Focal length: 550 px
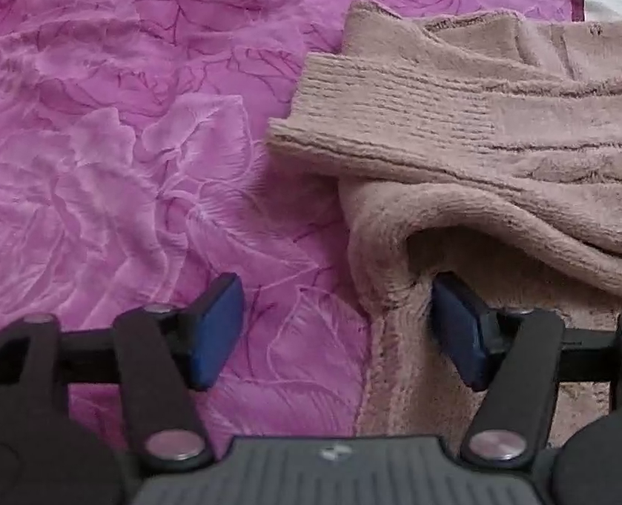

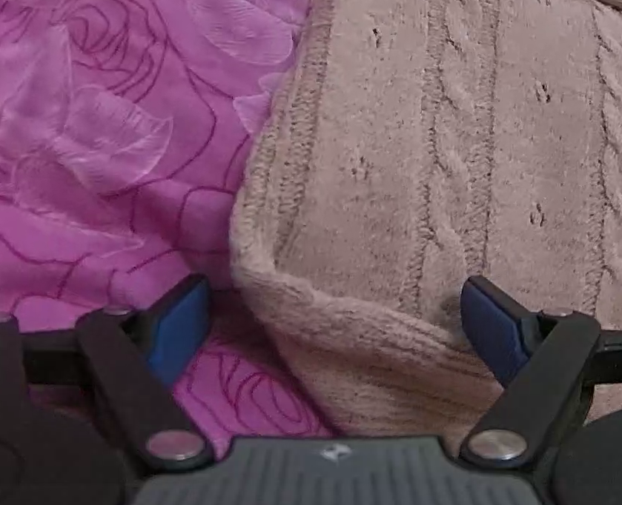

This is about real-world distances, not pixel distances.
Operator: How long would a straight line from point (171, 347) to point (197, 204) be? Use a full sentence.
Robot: The real-world distance between point (171, 347) and point (197, 204) is approximately 0.055 metres.
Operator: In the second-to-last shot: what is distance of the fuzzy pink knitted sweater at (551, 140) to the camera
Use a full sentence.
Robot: Looking through the camera, the fuzzy pink knitted sweater at (551, 140) is about 0.190 metres away.
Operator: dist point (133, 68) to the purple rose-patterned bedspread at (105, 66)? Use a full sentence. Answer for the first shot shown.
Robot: The real-world distance between point (133, 68) and the purple rose-patterned bedspread at (105, 66) is approximately 0.015 metres.
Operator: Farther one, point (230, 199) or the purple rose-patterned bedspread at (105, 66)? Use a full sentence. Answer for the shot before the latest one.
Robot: Depth comparison of point (230, 199) and the purple rose-patterned bedspread at (105, 66): the farther is the purple rose-patterned bedspread at (105, 66).
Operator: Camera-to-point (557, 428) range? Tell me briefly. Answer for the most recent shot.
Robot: The z-distance from the camera to point (557, 428) is 0.070 metres.
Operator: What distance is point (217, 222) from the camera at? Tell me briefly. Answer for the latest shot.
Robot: From the lens, point (217, 222) is about 0.157 metres away.
